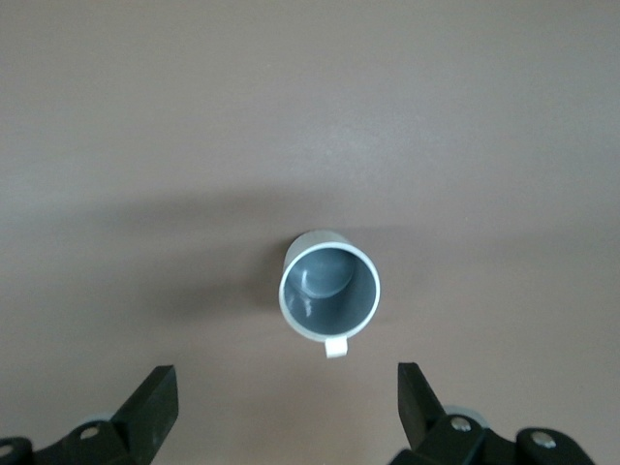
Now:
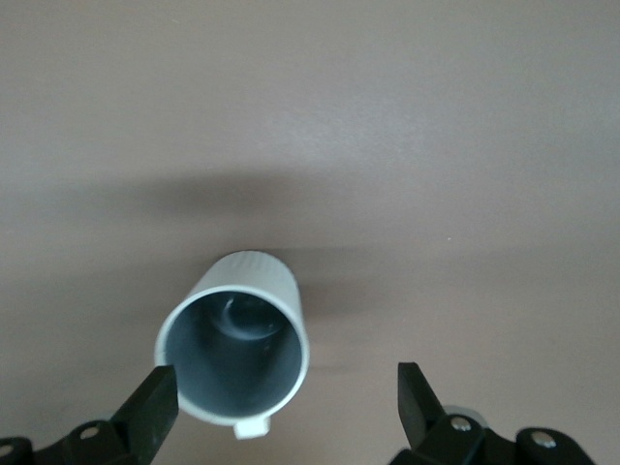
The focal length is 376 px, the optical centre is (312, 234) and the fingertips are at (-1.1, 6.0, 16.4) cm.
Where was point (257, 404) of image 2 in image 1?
[341, 328]
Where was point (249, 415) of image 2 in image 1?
[337, 334]
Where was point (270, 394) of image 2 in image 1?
[349, 322]
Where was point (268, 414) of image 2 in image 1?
[348, 335]
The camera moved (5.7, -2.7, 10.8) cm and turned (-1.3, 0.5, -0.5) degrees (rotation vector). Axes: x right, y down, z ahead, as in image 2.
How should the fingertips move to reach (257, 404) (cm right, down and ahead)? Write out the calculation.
In image 1: (341, 328)
Lens distortion: small
With the camera's turn undone = (341, 328) rotated by (1.3, -0.5, 0.5) degrees = (337, 319)
Parallax in y = 319 - 404 = -85 px
Pixels from centre = 319 - 234 = 85 px
Depth = (focal length * move down - pixels from centre * move ahead) / parallax = (376 * (-2.7) - 85 * 10.8) / (-85) = (-1015.2 - 918) / (-85) = -1933.2 / (-85) = 22.7 cm
Right of the camera = (x - centre x) * depth / focal length = (257 - 312) * 22.7 / 376 = -3.3 cm
Down from the camera = (y - centre y) * depth / focal length = (404 - 234) * 22.7 / 376 = 10.3 cm
From the fingertips = (right, down, depth) - fingertips = (-3.3, 10.3, 22.7) - (-1.1, 6.0, 16.4) = (-2.2, 4.3, 6.3) cm
Between the fingers? no
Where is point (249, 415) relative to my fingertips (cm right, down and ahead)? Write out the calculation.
In image 1: (337, 334)
Lens distortion: small
With the camera's turn undone = (337, 334) rotated by (1.3, -0.5, 0.5) degrees = (333, 325)
Parallax in y = 325 - 415 = -90 px
Pixels from centre = 325 - 234 = 91 px
Depth = (focal length * move down - pixels from centre * move ahead) / parallax = (376 * (-2.7) - 91 * 10.8) / (-90) = (-1015.2 - 982.8) / (-90) = -1998 / (-90) = 22.2 cm
Right of the camera = (x - centre x) * depth / focal length = (249 - 312) * 22.2 / 376 = -3.7 cm
Down from the camera = (y - centre y) * depth / focal length = (415 - 234) * 22.2 / 376 = 10.7 cm
From the fingertips = (right, down, depth) - fingertips = (-3.7, 10.7, 22.2) - (-1.1, 6.0, 16.4) = (-2.6, 4.7, 5.8) cm
Between the fingers? no
